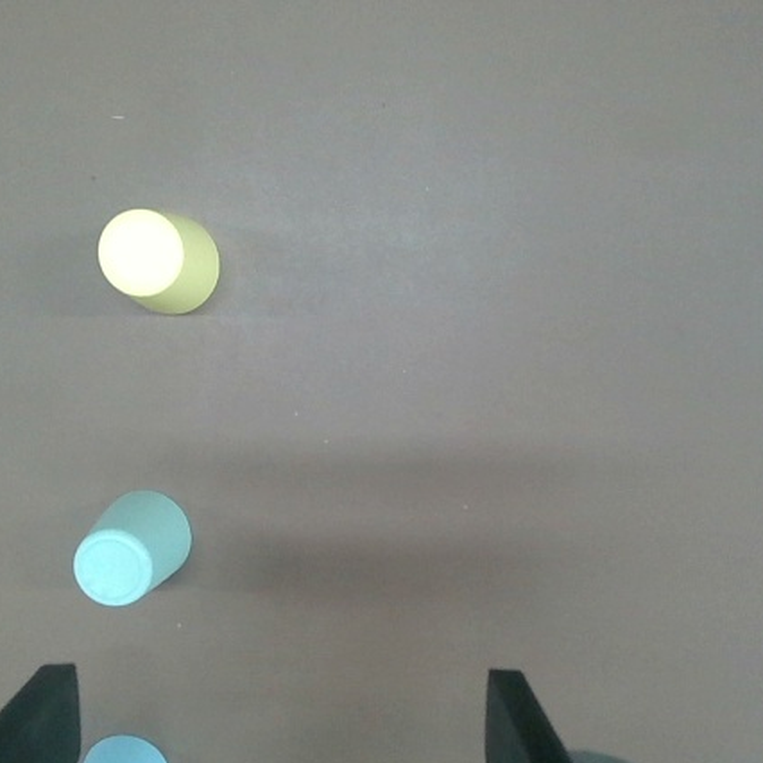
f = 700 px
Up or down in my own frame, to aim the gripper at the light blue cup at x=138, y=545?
Down.
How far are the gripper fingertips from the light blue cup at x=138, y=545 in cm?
34.3 cm.
